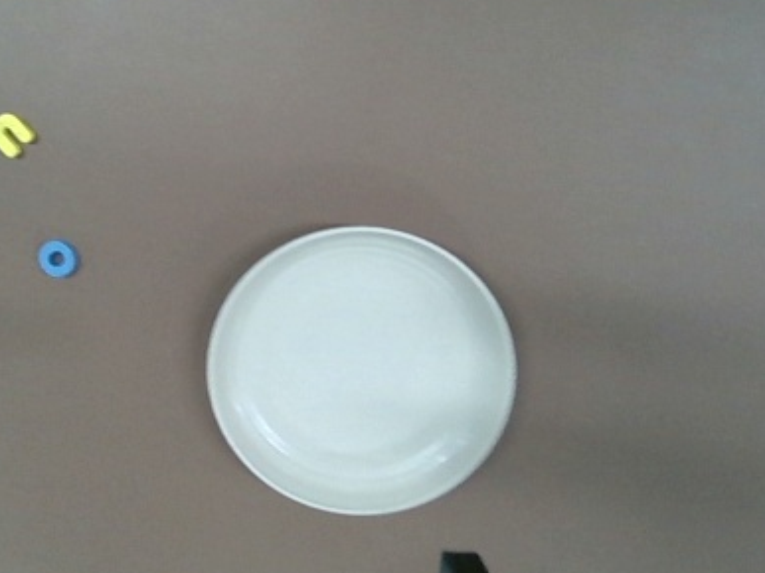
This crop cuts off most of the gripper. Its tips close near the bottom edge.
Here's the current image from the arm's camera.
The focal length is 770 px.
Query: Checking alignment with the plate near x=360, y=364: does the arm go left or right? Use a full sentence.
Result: In this image, the plate near x=360, y=364 sits on the gripper's right.
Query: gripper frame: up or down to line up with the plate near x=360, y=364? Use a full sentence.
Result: In the gripper's frame, pointing straight at the plate near x=360, y=364 requires the gripper to move down.
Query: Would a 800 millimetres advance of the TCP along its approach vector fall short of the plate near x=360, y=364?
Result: Nope.
